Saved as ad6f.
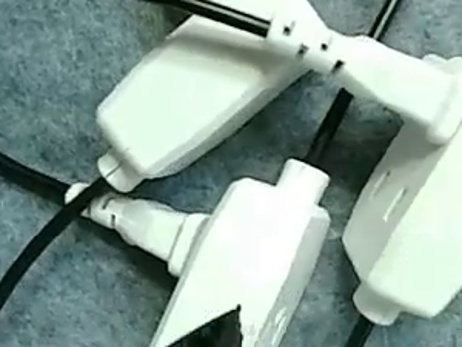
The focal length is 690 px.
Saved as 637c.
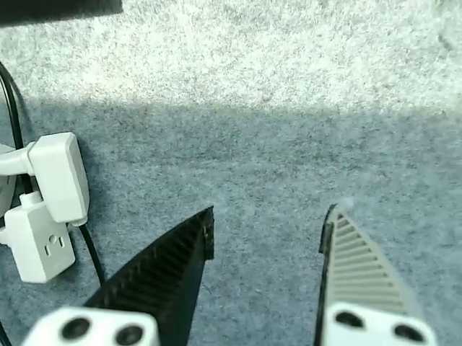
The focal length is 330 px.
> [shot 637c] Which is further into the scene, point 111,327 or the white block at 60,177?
the white block at 60,177
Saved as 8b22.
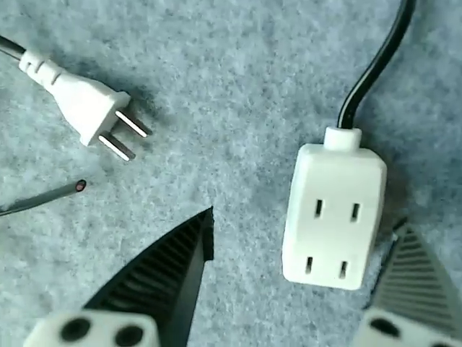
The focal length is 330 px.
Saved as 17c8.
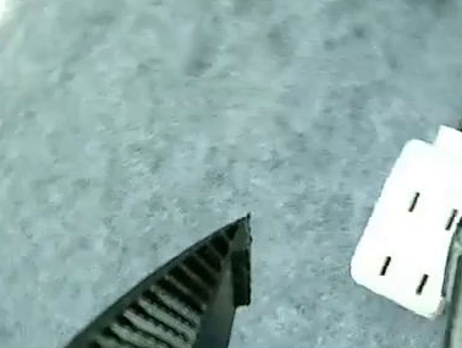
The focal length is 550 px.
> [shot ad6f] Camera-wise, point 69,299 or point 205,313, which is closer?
point 205,313
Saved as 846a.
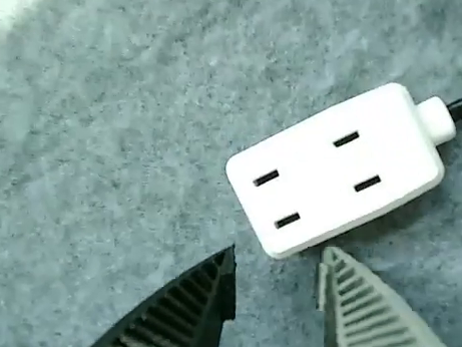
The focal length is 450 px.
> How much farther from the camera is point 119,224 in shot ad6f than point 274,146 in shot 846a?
4.3 centimetres
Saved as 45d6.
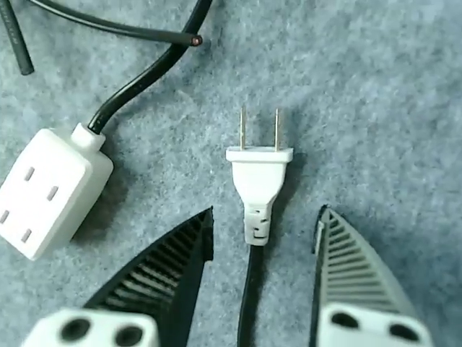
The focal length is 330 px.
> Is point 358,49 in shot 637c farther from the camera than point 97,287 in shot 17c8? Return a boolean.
false
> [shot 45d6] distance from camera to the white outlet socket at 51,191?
12.3 centimetres
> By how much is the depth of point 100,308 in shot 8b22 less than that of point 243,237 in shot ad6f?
5.4 centimetres
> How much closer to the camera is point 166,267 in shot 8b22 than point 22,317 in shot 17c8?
13.1 centimetres
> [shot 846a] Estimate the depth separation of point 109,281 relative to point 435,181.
4.6 centimetres
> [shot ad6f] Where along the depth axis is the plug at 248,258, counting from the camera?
13.3 centimetres
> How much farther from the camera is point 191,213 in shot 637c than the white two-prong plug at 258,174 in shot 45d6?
9.3 centimetres
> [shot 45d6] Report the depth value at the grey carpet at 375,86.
11.3 centimetres
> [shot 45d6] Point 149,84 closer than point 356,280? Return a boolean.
false
